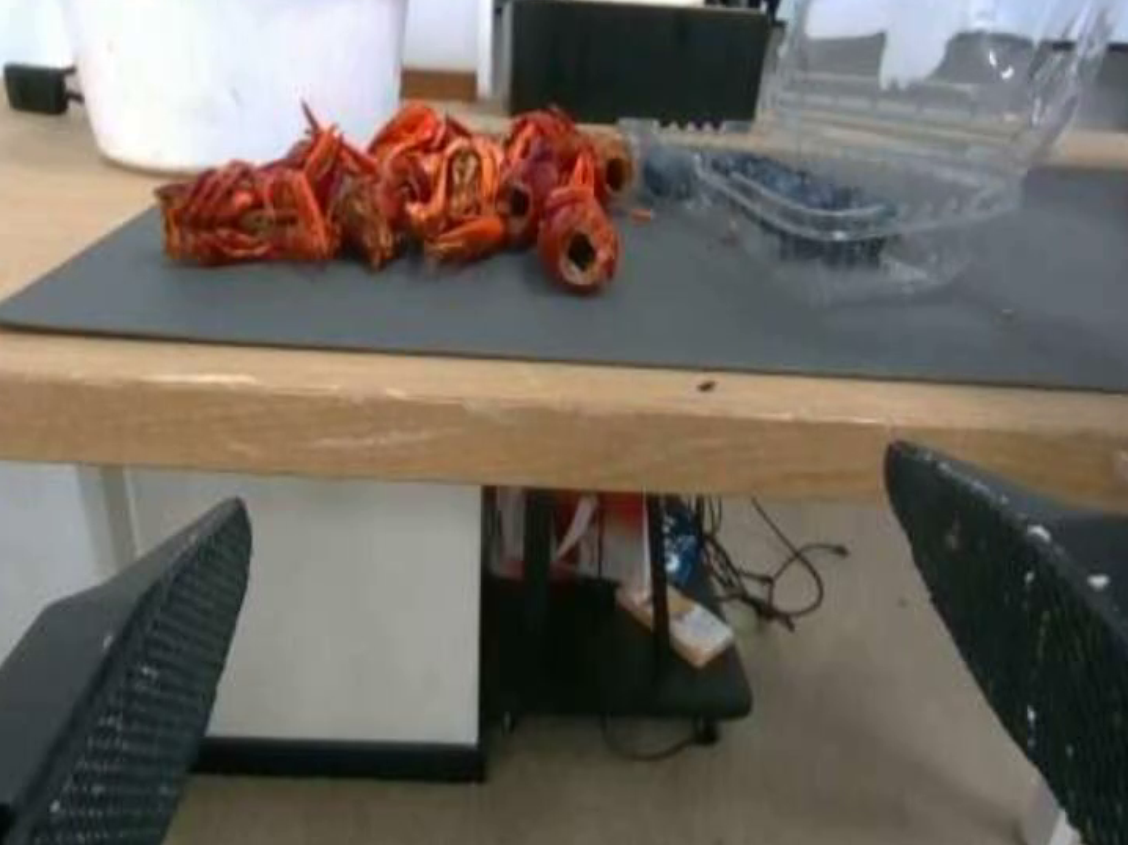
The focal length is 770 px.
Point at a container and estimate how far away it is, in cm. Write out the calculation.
Position in the image: (203, 40)
Opposite edges: (76, 51), (399, 66)
Size in the image = sqrt((399 - 76)^2 + (66 - 51)^2) = 323 px
Actual size: about 18.2 cm
Distance from the camera = focal length * actual size / size in the image = 770 * 18.2 / 323 = 43.4 cm
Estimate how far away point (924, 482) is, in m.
0.108
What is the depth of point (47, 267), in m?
0.302
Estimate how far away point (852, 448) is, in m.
0.227
